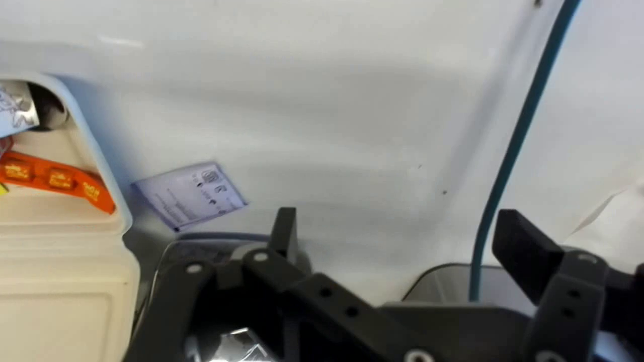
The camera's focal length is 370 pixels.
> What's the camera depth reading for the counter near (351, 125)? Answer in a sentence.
It's about 282 millimetres away.
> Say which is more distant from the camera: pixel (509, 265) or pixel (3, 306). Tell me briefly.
Pixel (3, 306), I'd say.
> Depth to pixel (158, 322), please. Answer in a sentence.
I'd say 87 millimetres.
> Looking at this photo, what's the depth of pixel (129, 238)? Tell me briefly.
Roughly 349 millimetres from the viewpoint.
